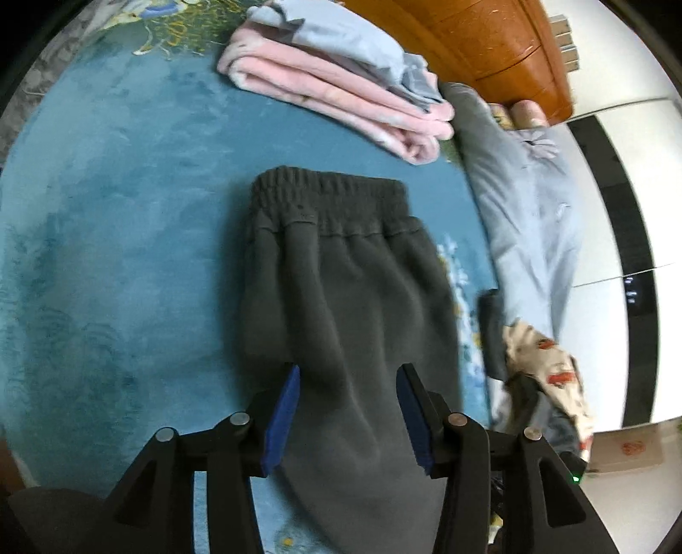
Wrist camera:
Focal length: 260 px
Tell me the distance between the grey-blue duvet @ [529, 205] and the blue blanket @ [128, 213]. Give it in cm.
70.5 centimetres
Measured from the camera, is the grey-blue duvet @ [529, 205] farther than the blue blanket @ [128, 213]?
Yes
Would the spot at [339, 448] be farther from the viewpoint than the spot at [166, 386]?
Yes
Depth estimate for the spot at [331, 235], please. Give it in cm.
16.1 centimetres
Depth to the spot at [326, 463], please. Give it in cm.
13.8 centimetres
